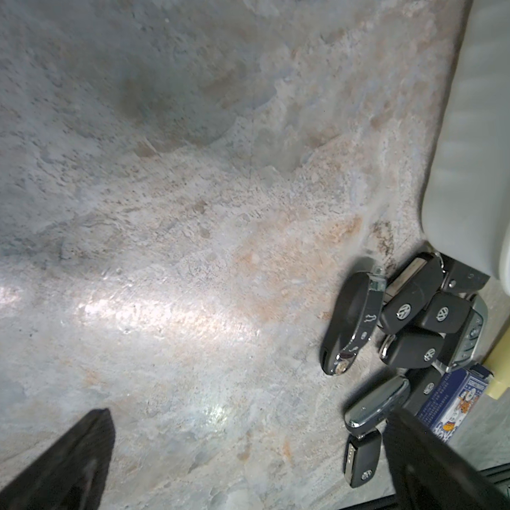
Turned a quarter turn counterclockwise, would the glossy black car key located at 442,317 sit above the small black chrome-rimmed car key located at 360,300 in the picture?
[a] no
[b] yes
[b]
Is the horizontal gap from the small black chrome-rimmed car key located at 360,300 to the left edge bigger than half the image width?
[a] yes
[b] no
[a]
